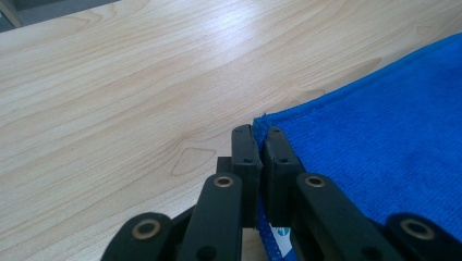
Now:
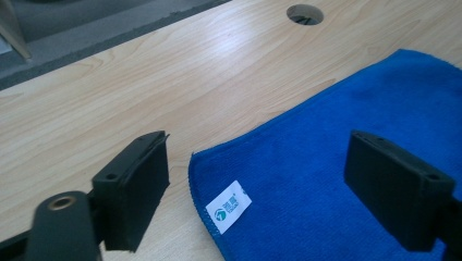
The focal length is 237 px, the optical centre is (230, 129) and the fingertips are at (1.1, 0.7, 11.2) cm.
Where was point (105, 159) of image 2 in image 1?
[99, 133]
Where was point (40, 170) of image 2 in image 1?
[14, 141]
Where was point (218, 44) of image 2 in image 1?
[241, 8]
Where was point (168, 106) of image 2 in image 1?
[181, 74]
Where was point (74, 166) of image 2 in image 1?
[59, 140]
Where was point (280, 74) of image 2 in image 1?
[316, 48]
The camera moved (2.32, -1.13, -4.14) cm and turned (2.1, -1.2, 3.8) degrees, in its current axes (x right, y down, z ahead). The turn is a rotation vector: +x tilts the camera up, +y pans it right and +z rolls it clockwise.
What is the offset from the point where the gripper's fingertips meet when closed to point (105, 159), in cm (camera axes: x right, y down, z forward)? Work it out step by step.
In image 1: (99, 133)
Lens distortion: small
Corrected for the turn = (99, 133) rotated by (-2.1, 1.2, -3.8) degrees = (106, 150)
Shift in y = 150 - 159 = -9 px, too small to triangulate
Depth by eye ≈ 19.8 cm
Right of the camera = (x - centre x) · depth / focal length = (105 - 230) · 19.8 / 237 = -10.4 cm
Down from the camera = (y - centre y) · depth / focal length = (159 - 129) · 19.8 / 237 = 2.5 cm
Offset = (right, down, depth) - fingertips = (-10.4, 2.5, 19.8) - (1.1, 0.7, 11.2) = (-11.5, 1.8, 8.6) cm
Between the fingers? no
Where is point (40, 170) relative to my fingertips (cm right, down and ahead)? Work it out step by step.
In image 1: (14, 141)
Lens distortion: small
Corrected for the turn = (14, 141) rotated by (-2.1, 1.2, -3.8) degrees = (24, 163)
Shift in x = 24 - 40 = -16 px
Pixels from centre = 24 - 230 = -206 px
Depth = (focal length · move right - pixels from centre · move ahead) / shift = (237 · 2.32 - (-206) · (-4.14)) / (-16) = (549.84 - 852.84) / (-16) = -303 / (-16) = 18.9 cm
Right of the camera ≈ -15.3 cm
Down from the camera ≈ 3.3 cm
Offset = (right, down, depth) - fingertips = (-15.3, 3.3, 18.9) - (1.1, 0.7, 11.2) = (-16.4, 2.6, 7.7) cm
Between the fingers? no
